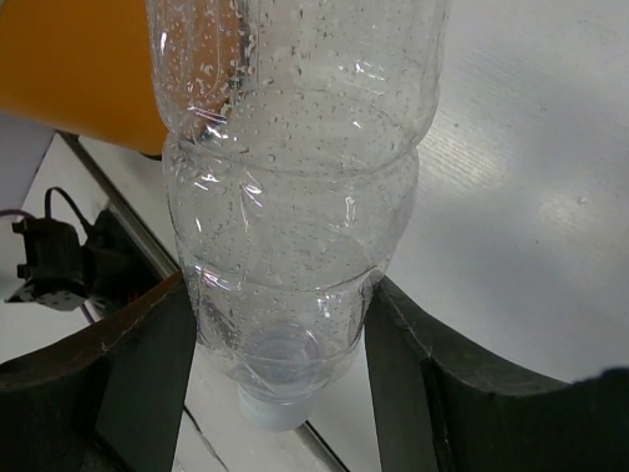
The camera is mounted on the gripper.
- camera distance difference pixel (308, 368) vs pixel (121, 434): 5.0 cm.
- camera-to-pixel (419, 188) distance: 39.6 cm.
- farther object (pixel (218, 414) | pixel (478, 214)): Pixel (218, 414).
